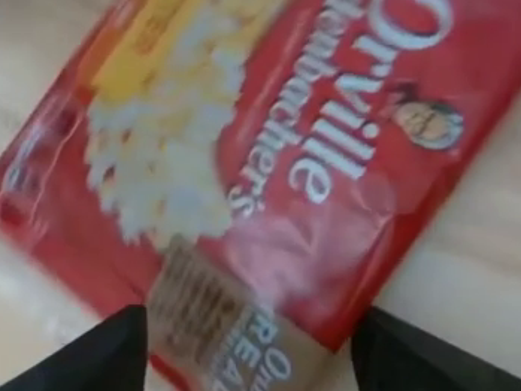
From the wrist cam's point of view, where is the bag @ (245, 197) relative to the gripper's aim, horizontally and vertically (centimeters)?
Answer: 0.2 centimetres to the left and 2.7 centimetres up.
Is the bag @ (245, 197) still farther away than 3 centimetres along the line the tool tip is pointing? Yes or no?
Answer: no
